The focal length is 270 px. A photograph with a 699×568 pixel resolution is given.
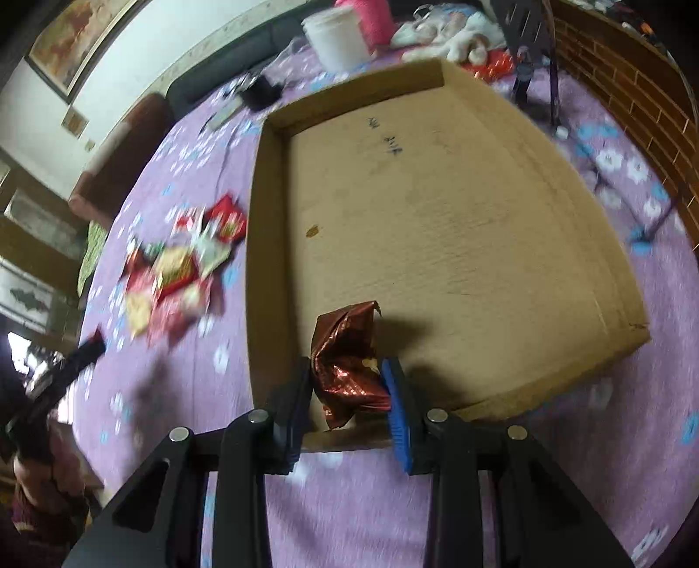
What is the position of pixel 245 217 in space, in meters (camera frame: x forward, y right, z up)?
(0.228, -0.094, 0.070)

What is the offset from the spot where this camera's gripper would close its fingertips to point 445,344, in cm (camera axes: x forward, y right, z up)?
(0.4, 5.0, 1.0)

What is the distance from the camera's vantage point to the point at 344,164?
0.206 meters

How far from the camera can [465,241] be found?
0.148 meters

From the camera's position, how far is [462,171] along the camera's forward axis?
0.163m

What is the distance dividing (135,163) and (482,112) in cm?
173.0

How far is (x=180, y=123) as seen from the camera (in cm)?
54.5

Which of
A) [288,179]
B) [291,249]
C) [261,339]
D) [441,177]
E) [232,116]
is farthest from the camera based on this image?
[232,116]

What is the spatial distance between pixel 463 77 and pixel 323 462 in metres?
0.306

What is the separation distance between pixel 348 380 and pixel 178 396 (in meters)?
0.180

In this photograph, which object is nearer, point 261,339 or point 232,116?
point 261,339

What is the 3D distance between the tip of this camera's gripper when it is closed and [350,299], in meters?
0.046

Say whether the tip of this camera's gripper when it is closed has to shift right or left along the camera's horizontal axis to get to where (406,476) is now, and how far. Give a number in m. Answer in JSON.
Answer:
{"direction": "right", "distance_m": 0.029}

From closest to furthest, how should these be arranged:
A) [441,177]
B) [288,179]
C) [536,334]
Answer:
1. [536,334]
2. [441,177]
3. [288,179]

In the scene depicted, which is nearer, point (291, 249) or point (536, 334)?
point (536, 334)

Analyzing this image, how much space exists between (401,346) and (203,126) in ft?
1.929

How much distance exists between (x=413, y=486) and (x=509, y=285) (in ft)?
0.394

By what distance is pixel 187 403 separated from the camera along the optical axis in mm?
184

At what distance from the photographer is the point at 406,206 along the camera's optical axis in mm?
171

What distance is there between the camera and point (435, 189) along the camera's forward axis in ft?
0.547

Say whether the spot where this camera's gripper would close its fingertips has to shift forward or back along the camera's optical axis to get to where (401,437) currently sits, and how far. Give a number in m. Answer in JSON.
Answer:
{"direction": "back", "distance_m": 0.055}

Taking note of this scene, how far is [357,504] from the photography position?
11.6 cm

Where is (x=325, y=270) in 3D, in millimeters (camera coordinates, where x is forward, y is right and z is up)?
(176, -15, 15)

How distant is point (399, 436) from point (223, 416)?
0.484 feet

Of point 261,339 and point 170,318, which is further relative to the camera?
point 170,318

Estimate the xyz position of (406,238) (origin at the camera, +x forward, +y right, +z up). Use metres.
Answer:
(0.163, 0.037, 0.034)

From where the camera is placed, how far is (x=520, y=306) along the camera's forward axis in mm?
124
